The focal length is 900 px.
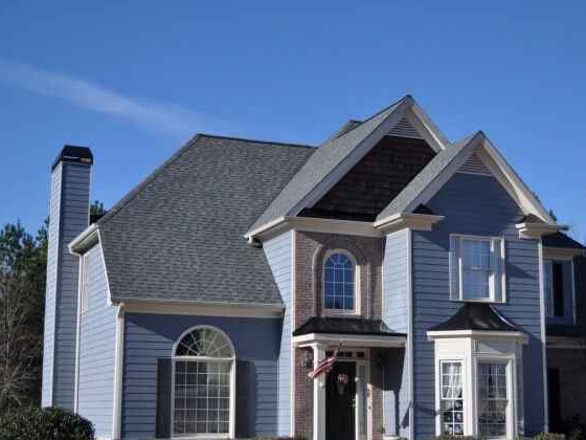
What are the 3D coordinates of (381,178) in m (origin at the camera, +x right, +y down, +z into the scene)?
(2.49, -1.16, 25.19)

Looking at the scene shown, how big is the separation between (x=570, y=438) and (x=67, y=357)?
1468 centimetres

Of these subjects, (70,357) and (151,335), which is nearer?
(151,335)

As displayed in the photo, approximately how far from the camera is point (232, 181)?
27784 mm

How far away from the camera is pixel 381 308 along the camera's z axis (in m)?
24.2

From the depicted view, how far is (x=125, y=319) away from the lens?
22555mm

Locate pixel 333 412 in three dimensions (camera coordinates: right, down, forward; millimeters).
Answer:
(1073, 5115, 23715)

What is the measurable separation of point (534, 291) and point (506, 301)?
3.22 ft

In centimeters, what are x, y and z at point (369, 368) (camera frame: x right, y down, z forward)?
(208, 401, 2410)

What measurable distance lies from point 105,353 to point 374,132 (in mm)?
9448

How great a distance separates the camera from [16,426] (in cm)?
1850

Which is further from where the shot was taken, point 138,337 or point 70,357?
point 70,357

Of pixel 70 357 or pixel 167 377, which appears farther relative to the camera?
pixel 70 357

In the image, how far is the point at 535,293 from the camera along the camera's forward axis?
80.5 feet

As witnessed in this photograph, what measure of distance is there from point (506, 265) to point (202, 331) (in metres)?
8.43

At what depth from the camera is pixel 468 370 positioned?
22558mm

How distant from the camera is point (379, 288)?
960 inches

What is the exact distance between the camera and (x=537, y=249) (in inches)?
974

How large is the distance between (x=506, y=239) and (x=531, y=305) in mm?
1931

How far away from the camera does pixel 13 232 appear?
47.2m

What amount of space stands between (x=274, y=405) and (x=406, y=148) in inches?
324
